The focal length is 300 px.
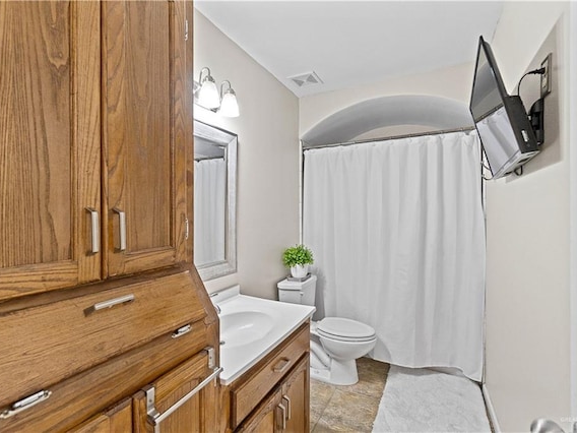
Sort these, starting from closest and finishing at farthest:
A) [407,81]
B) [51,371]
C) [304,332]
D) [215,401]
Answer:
1. [51,371]
2. [215,401]
3. [304,332]
4. [407,81]

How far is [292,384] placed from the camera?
138 cm

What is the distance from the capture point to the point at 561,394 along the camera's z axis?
900mm

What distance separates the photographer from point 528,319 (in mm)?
1206

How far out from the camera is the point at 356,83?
2560 millimetres

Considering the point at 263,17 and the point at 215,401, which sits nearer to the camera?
the point at 215,401

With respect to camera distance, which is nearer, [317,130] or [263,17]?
[263,17]

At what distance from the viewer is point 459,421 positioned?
185 centimetres

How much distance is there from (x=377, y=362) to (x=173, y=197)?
8.22 ft

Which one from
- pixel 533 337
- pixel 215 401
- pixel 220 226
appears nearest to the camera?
pixel 215 401

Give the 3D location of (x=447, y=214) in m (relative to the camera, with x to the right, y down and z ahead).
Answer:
(1.25, -0.01, 2.31)

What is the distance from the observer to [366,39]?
194 cm

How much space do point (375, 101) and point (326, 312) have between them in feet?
6.41

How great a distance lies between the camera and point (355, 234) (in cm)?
266

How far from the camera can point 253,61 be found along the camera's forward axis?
216cm

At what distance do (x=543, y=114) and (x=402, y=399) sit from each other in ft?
6.44

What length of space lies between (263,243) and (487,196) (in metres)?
1.66

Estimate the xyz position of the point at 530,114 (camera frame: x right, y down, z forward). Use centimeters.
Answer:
(92, -39, 111)

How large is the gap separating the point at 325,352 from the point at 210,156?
5.69 ft

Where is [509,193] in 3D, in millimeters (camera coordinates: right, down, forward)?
(1143, -118, 1514)

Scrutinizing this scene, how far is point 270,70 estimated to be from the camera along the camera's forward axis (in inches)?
91.5

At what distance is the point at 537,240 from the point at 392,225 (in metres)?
1.39

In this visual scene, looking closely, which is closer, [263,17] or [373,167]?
[263,17]
